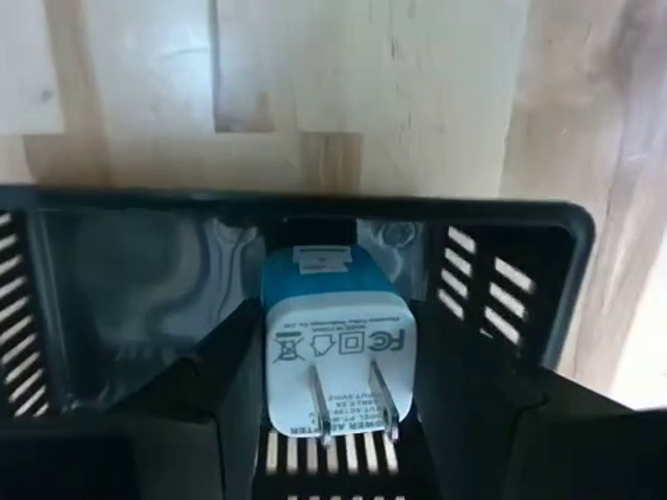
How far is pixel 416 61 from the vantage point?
0.427 feet

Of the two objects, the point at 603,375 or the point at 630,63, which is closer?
the point at 630,63

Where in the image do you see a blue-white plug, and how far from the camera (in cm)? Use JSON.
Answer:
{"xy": [334, 357], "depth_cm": 9.6}

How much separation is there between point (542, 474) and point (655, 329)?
13.9 centimetres

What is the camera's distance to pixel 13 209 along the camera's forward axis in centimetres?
9.3

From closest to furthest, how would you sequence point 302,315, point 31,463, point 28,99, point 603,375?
point 31,463
point 302,315
point 28,99
point 603,375

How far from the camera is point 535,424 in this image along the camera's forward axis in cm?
6.4

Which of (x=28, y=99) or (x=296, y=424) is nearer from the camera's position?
(x=296, y=424)

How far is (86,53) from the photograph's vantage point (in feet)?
0.391

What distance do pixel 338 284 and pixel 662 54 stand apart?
0.391 ft

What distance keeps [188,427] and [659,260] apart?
17.0 cm

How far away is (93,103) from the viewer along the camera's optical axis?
0.407ft

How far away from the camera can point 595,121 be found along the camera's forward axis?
0.467 ft

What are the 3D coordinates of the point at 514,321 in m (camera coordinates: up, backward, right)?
(-0.018, -0.118, 0.045)

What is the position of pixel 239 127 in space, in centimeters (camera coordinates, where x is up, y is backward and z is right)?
(3.6, -13.1, -2.8)

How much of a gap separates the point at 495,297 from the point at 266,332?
2.55 inches

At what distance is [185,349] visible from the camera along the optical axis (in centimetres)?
15.4

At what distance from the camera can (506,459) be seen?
7.1cm
